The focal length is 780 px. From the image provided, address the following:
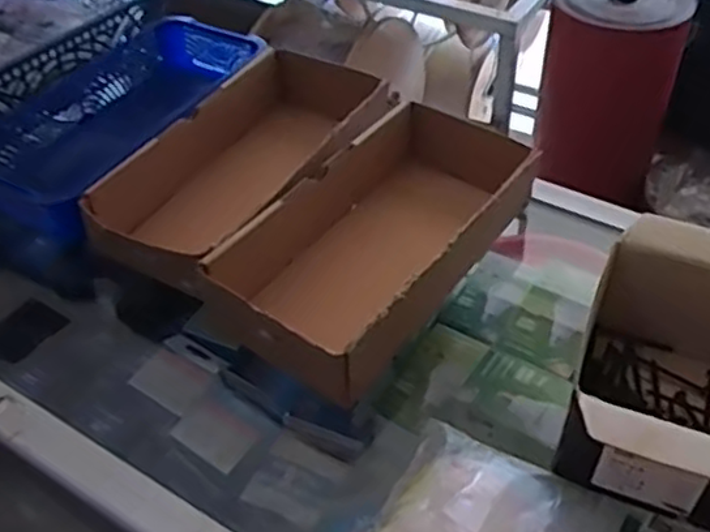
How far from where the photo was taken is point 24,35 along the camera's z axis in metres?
0.789

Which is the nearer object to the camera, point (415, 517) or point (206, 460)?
point (415, 517)

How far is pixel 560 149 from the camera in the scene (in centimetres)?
150.8

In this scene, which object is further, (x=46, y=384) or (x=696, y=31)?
(x=696, y=31)

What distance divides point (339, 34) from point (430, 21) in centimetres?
72.7

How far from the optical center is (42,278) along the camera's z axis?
68.5 centimetres

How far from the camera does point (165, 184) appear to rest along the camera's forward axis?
0.619m

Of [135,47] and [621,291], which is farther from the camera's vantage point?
[135,47]

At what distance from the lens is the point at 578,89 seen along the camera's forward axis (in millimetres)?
1441

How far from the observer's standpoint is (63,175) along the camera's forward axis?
65.8 cm

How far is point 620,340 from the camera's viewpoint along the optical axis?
50.1 cm

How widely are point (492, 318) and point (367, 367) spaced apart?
201 millimetres

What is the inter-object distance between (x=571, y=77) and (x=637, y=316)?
105.1 cm

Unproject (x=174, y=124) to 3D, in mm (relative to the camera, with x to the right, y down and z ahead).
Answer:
(-143, -112, 616)

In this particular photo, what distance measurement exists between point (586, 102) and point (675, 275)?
1068 millimetres

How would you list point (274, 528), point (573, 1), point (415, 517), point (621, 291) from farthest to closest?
point (573, 1), point (274, 528), point (621, 291), point (415, 517)

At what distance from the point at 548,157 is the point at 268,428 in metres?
1.061

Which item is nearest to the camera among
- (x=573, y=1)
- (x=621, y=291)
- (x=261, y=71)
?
(x=621, y=291)

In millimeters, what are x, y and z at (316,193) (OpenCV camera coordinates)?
(-28, -53, 567)

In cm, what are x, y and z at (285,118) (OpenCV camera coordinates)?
(-6.7, -14.3, 74.4)

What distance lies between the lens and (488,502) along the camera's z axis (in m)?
0.401

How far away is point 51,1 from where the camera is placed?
2.827 ft

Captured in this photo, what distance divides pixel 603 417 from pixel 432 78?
5.906ft
